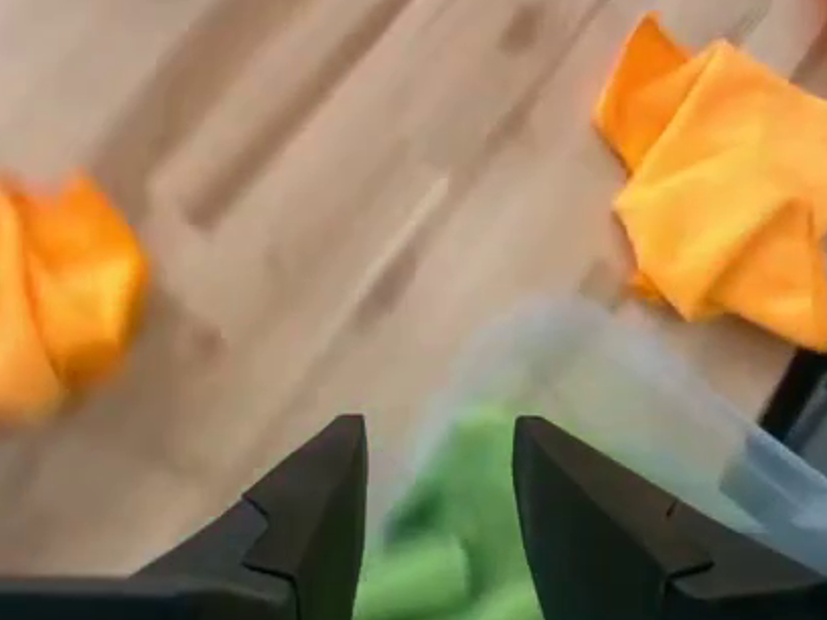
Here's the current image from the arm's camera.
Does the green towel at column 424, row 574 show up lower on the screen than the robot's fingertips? Yes.
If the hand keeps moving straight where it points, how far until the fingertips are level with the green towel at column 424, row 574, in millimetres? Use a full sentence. The approach depth from the fingertips to the green towel at column 424, row 574 is about 168 mm.
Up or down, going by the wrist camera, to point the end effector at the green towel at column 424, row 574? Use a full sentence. Per the wrist feed, pointing the jaws at the green towel at column 424, row 574 needs a move down.
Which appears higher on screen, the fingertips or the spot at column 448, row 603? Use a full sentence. The fingertips are higher in the shot.
